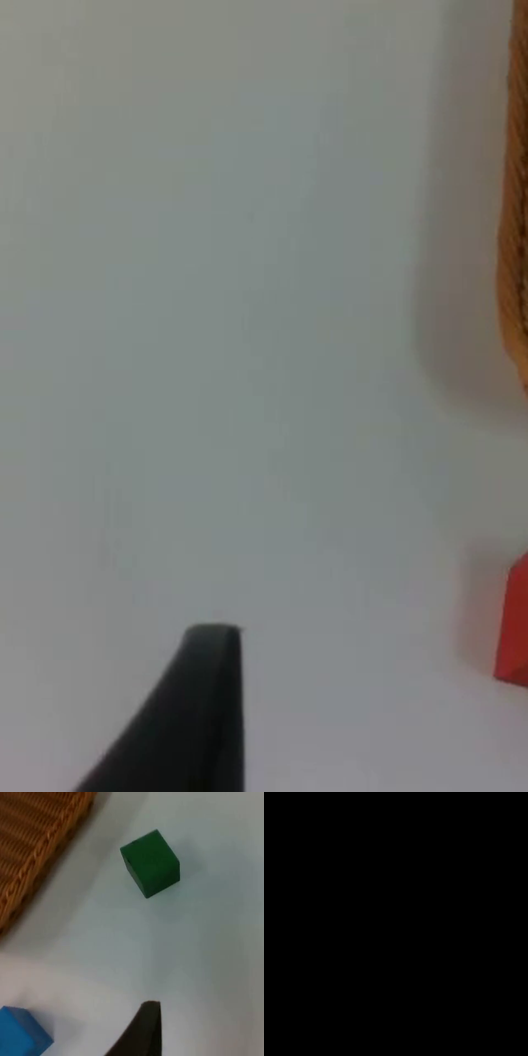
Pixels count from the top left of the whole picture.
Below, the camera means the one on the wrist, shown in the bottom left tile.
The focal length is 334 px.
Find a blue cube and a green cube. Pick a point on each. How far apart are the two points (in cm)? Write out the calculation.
Blue cube: at (22, 1033), depth ≈ 31.6 cm
Green cube: at (150, 863), depth ≈ 36.6 cm
Gap across the image ≈ 20.6 cm
Depth gap = 36.6 - 31.6 = 5.0 cm
Distance = √(gap across the image² + depth gap²) = √(20.6² + 5.0²) = 21.2 cm
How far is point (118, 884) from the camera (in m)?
0.41
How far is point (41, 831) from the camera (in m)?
0.42
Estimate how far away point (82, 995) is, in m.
0.37
